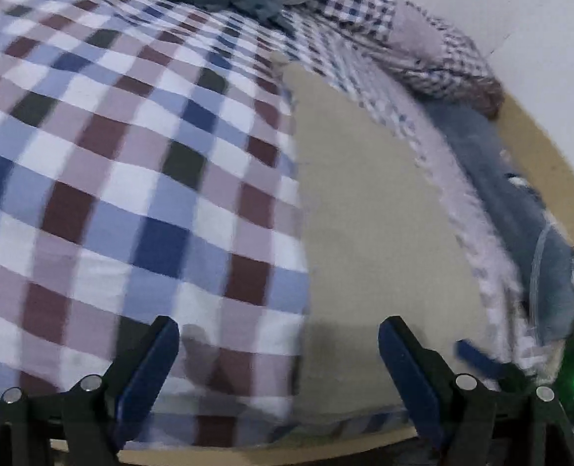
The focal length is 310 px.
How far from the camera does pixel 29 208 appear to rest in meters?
0.111

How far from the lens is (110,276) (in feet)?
0.413

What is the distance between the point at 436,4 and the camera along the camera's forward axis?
3.392 feet

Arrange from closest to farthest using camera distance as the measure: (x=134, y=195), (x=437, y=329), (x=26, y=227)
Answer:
(x=26, y=227) → (x=134, y=195) → (x=437, y=329)

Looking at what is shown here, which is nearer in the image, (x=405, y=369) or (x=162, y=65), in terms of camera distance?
(x=405, y=369)

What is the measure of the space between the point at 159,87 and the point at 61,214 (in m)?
0.117

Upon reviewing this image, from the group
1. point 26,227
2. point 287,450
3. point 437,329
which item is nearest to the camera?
point 26,227

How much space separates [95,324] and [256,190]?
0.126m

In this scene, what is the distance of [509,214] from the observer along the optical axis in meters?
0.687

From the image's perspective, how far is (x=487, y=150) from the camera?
2.834ft

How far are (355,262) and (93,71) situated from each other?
0.775 ft

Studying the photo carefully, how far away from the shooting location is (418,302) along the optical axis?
24.1cm

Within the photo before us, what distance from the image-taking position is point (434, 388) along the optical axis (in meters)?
0.069

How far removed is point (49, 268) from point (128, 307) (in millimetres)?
44

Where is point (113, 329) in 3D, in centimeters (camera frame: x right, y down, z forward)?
(-7.9, 4.4, 11.9)

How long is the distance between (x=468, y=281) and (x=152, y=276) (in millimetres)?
351

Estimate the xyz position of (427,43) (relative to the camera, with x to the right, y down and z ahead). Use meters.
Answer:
(0.491, -0.653, 0.819)

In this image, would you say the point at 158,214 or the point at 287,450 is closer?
the point at 158,214

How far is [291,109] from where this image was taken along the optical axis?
0.276 m

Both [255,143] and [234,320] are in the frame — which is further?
[255,143]

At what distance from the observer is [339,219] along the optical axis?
0.224 metres

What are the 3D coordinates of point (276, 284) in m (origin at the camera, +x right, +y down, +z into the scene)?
(-0.006, 0.030, 0.174)

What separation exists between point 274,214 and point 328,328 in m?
0.080
